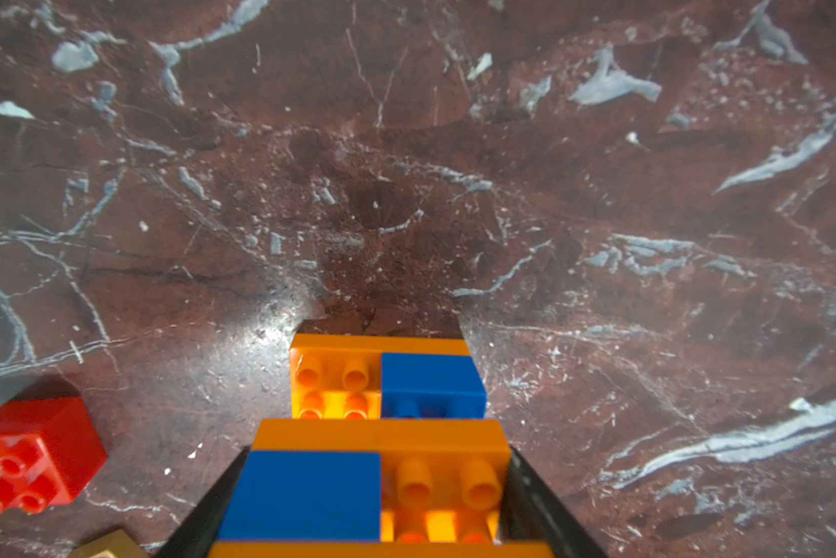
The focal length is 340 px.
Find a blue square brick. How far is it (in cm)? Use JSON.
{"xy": [301, 495], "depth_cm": 7.3}
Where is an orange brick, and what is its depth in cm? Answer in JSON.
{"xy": [463, 554], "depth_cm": 6.3}
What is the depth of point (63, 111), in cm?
10.3
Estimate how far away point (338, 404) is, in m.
0.122
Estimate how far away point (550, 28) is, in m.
0.096
